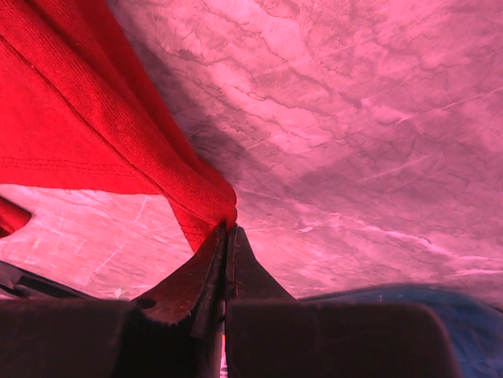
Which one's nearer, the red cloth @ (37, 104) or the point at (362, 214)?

red cloth @ (37, 104)

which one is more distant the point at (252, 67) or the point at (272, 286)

point at (252, 67)

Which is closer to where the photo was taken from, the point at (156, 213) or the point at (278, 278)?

point at (156, 213)

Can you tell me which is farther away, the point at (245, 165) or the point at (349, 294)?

point at (349, 294)

